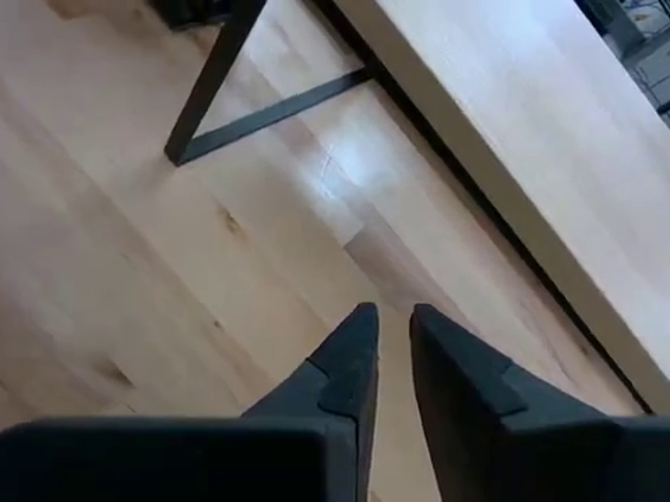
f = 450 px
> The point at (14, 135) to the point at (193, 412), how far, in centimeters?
15.0 cm.
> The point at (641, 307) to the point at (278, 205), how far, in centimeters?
19.3 cm.
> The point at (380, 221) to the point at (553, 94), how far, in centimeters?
14.9 cm.
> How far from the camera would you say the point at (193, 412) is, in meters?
0.205 m.
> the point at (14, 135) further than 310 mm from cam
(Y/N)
N.
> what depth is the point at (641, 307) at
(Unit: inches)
6.0 in.
